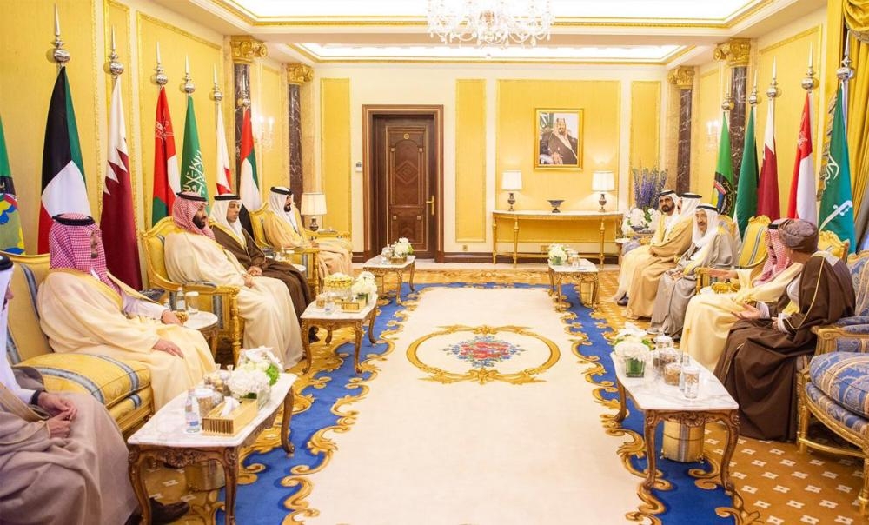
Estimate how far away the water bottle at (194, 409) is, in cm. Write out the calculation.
Endpoints: (193, 390), (193, 433)
Physical span: about 21.2 cm
Span in pixels = 433 - 390 = 43 px
Focal length: about 690 px
Distance from the camera = focal length * physical span / span in pixels = 690 * 21.2 / 43 = 340.2 cm
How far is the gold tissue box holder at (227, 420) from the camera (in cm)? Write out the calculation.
Endpoints: (209, 434), (252, 399)
Physical span: about 26.4 cm
Span in pixels = sqrt((252 - 209)^2 + (434 - 399)^2) = 55 px
Distance from the camera = focal length * physical span / span in pixels = 690 * 26.4 / 55 = 331.2 cm
